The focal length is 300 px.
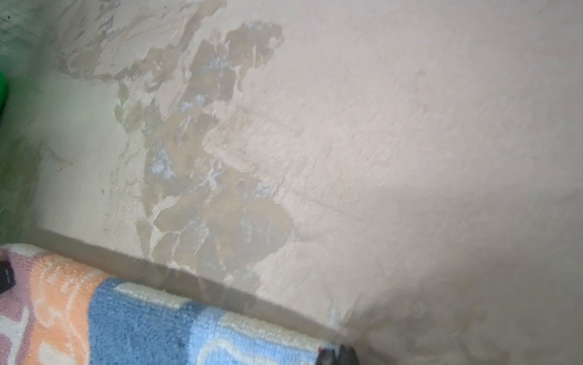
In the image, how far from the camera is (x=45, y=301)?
0.183m

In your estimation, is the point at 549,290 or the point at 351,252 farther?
the point at 351,252

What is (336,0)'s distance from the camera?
0.132 m

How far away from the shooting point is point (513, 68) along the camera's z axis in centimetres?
8.6

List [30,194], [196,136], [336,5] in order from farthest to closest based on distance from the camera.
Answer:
[30,194]
[196,136]
[336,5]

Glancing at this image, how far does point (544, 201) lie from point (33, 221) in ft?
0.979

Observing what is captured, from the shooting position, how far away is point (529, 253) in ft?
0.242

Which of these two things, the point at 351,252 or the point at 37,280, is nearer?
the point at 351,252

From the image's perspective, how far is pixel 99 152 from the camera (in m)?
0.212

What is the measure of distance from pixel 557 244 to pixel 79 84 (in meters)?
0.296

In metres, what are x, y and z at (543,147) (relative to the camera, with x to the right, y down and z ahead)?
(0.072, -0.010, 0.077)

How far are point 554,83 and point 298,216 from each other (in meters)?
0.092

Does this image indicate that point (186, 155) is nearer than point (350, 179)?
No

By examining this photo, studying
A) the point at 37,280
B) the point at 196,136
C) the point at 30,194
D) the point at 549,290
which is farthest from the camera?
the point at 30,194

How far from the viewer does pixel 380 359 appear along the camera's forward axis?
0.295ft

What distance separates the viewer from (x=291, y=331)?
0.354ft

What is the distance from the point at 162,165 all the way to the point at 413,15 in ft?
0.453

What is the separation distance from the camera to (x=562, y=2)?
83 millimetres

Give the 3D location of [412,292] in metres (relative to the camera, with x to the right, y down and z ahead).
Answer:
(0.038, 0.032, 0.089)

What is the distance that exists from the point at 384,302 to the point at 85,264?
17.7cm

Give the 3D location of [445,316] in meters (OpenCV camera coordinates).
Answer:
(0.045, 0.037, 0.082)

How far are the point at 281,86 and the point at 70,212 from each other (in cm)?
16.5

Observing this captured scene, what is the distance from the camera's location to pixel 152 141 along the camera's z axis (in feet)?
0.600
